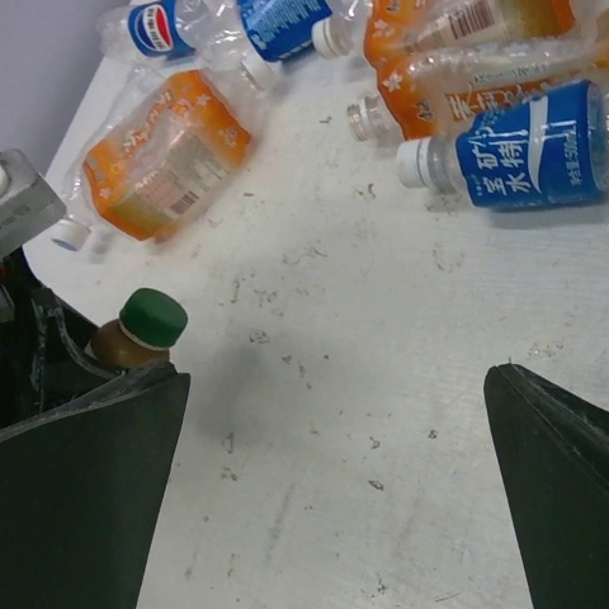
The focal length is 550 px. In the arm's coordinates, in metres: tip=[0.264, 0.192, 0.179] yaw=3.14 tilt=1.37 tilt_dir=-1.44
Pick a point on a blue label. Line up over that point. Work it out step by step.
Blue label: pixel (544, 147)
Where the gripper would land: (515, 467)
Gap right in the image ≈ 0.052 m
Gap up in the image ≈ 0.145 m
Image right, in the arm's axes = (cos(yaw), sin(yaw)) = (cos(3.14), sin(3.14)) = (-1.000, 0.002)
Image up, in the arm's axes = (-sin(yaw), cos(yaw)) = (-0.002, -1.000)
Move = gap right × image right + gap up × image up = 0.052 × (-1.000, 0.002) + 0.145 × (-0.002, -1.000) = (-0.052, -0.145) m
New position = tip + move = (0.264, 0.192) + (-0.052, -0.145) = (0.212, 0.047) m
Distance to move = √((-0.052)² + (-0.145)²) = 0.154 m
Lined up before the move (within 0.02 m)? 0.154 ≥ 0.02, so no
